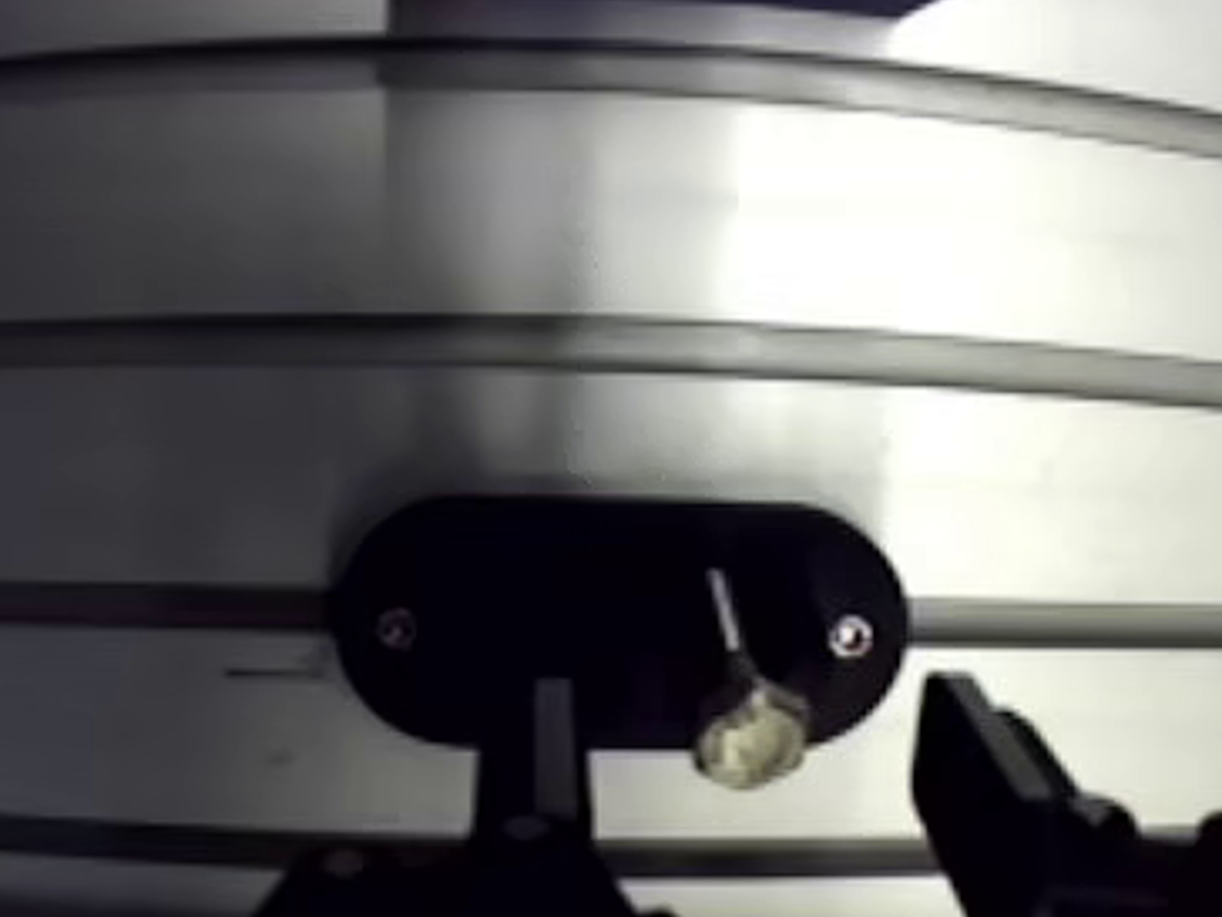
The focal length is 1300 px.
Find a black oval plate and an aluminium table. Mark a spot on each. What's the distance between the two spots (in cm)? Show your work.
Black oval plate: pixel (609, 623), depth ≈ 22.7 cm
Aluminium table: pixel (122, 428), depth ≈ 22.7 cm
Offset in the image plane ≈ 9.5 cm
Depth offset = 22.7 − 22.7 = 0.0 cm
Total distance = √(offset in the image plane² + depth offset²) = √(9.5² + 0.0²) = 9.5 cm
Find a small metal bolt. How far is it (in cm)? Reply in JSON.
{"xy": [743, 703], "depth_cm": 18.9}
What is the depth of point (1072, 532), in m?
0.23
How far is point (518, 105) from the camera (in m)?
0.21
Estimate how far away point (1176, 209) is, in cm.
21.7
